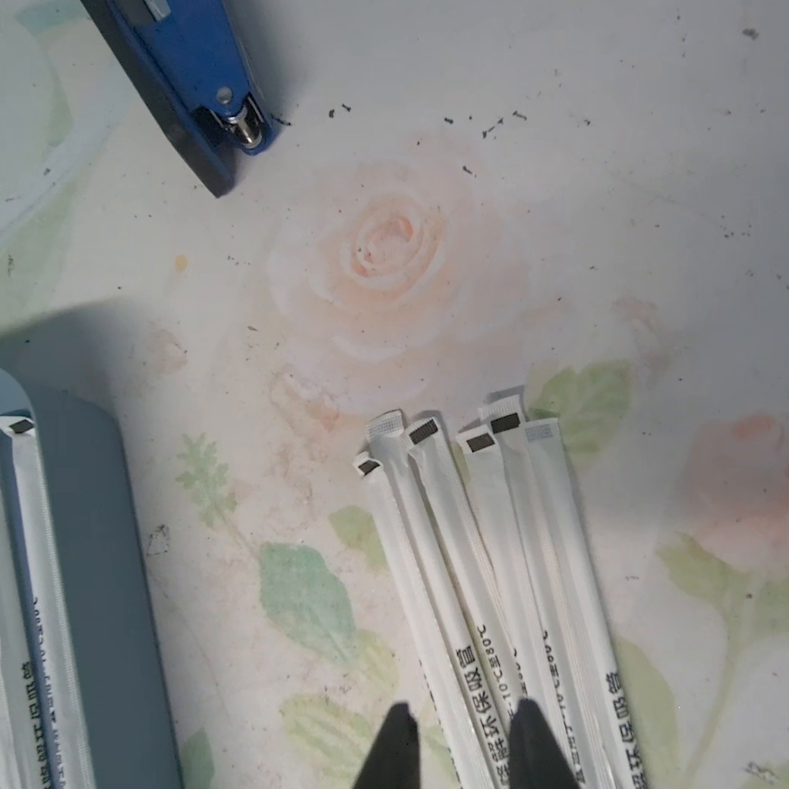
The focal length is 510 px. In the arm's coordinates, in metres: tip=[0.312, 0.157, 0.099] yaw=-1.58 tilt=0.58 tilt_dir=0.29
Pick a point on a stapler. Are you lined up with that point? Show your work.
Stapler: pixel (152, 0)
Where the gripper would land: (497, 607)
Offset right in the picture: about -0.129 m
Offset up in the picture: about 0.210 m
Picture right, in the arm's axes = (cos(yaw), sin(yaw)) = (cos(-1.58), sin(-1.58)) = (-0.009, -1.000)
Picture up, in the arm's axes = (-sin(yaw), cos(yaw)) = (1.000, -0.009)
Move = offset right * picture right + offset up * picture up = -0.129 * (-0.009, -1.000) + 0.210 * (1.000, -0.009) = (0.211, 0.127) m
Goal = tip + move = (0.312, 0.157) + (0.211, 0.127) = (0.523, 0.284) m
Distance to move = sqrt(0.211^2 + 0.127^2) = 0.246 m
Lined up (within 0.02 m)? 0.246 >= 0.02, so no
